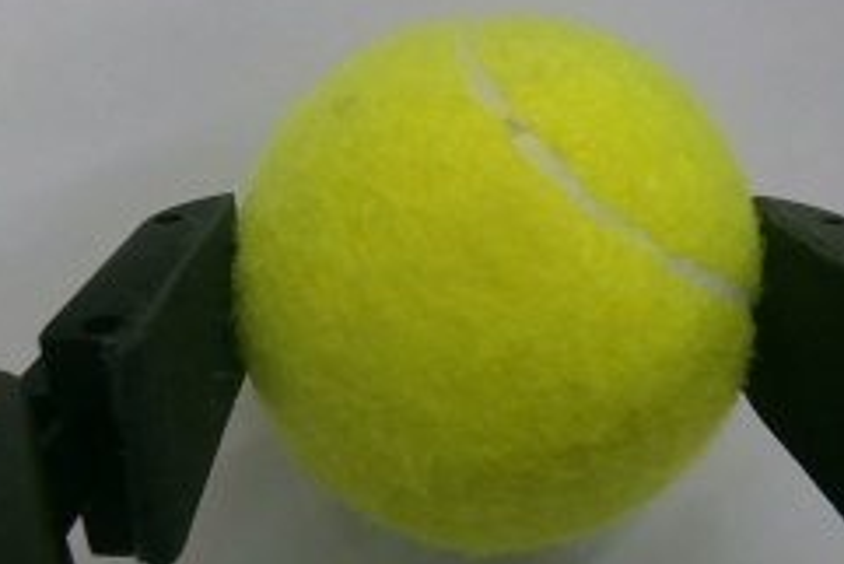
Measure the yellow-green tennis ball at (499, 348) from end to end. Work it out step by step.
Physical size ≈ 6.5 cm
Opposite edges: (499, 19), (499, 551)
Size in the image = 551 − 19 = 532 px
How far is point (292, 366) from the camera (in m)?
0.091
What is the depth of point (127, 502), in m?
0.079
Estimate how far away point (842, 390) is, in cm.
8.8
